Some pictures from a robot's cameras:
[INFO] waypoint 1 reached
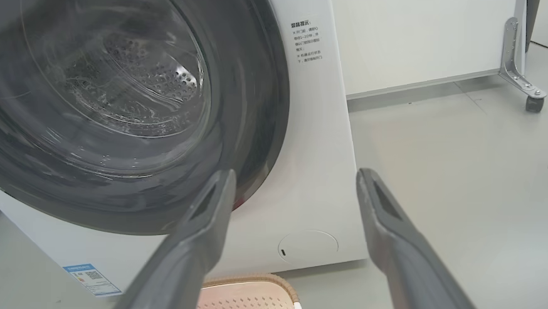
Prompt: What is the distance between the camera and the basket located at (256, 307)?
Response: 50.3 centimeters

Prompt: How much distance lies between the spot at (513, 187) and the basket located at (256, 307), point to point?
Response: 59.9 centimeters

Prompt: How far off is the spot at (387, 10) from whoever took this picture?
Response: 87.3 centimeters

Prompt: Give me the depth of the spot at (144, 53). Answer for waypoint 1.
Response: 43.6 centimeters

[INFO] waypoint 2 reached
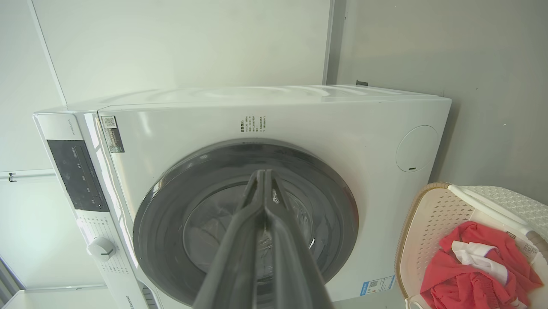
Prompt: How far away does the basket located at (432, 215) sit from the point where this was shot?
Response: 42.6 centimeters

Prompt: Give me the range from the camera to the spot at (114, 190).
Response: 41.4 centimeters

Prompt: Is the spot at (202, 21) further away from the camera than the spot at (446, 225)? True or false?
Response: True

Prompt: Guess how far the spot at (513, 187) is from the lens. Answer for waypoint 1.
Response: 63.2 centimeters

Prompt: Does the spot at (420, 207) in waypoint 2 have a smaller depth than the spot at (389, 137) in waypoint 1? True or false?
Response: True

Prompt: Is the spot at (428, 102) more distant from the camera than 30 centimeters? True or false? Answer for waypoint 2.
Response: True

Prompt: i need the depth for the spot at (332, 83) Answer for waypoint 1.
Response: 39.7 centimeters

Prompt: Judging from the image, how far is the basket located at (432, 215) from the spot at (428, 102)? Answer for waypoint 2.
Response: 22.7 centimeters

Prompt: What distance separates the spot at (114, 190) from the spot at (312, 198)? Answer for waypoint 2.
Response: 39.9 centimeters

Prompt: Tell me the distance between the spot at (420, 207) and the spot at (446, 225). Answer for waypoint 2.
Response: 9.0 centimeters

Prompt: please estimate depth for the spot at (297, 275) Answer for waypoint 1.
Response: 61.3 centimeters

